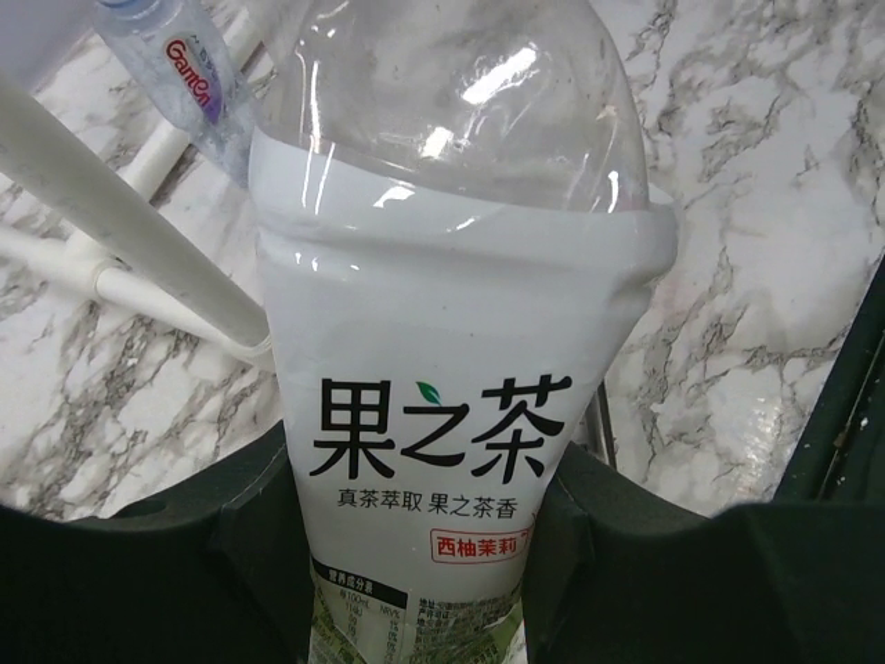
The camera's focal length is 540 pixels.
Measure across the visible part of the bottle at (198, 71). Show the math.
Actual span: about 5.5 cm
Endpoints: (157, 105), (226, 50)
Span in pixels = sqrt((226 - 157)^2 + (105 - 50)^2) = 88 px
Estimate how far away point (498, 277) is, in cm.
7.5
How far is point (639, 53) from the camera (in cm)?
41.3
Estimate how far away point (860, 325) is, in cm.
31.3
